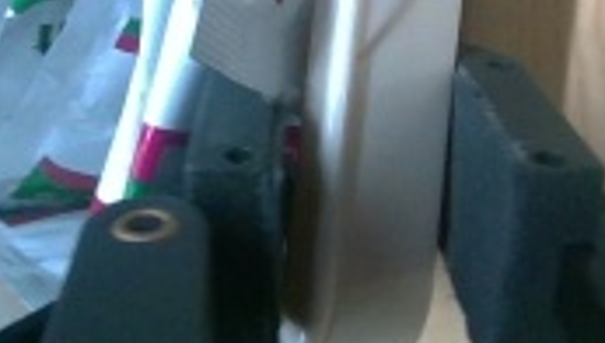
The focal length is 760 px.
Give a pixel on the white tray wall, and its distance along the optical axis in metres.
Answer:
(389, 15), 0.089 metres

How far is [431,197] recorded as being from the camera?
0.306ft

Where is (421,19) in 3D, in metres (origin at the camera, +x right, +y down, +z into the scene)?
(0.014, -0.018, 0.091)

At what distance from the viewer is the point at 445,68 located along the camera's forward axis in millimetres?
93

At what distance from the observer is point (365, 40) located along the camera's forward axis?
88mm

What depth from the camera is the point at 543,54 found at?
13.0 cm

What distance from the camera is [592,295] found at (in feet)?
0.228

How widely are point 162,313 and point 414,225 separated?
0.128 ft

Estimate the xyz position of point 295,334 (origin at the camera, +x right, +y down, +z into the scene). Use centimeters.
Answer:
(-0.1, 1.9, 9.3)

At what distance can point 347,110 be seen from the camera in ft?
0.290

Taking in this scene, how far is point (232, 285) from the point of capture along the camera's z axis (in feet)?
0.268

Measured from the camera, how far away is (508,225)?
76 mm
